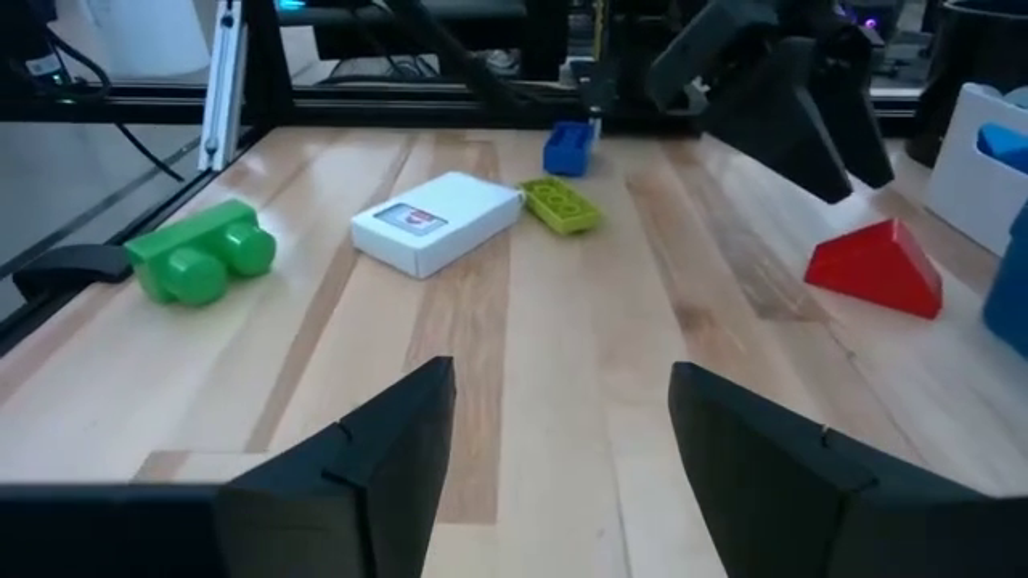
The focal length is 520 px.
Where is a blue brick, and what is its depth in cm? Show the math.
Location: (569, 143)
Edges: (544, 144), (590, 152)
Size in pixels = √((590 − 544)² + (152 − 144)²) = 47 px
Real size ≈ 3.7 cm
Distance = focal length × real size / size in pixels = 520 × 3.7 / 47 = 40.9 cm
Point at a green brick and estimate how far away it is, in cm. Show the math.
Location: (212, 248)
Edges: (188, 216), (221, 296)
Size in pixels = √((221 − 188)² + (296 − 216)²) = 87 px
Real size ≈ 4.8 cm
Distance = focal length × real size / size in pixels = 520 × 4.8 / 87 = 28.7 cm
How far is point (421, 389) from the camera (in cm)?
8.9
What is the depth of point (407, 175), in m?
0.416
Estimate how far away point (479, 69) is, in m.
0.478
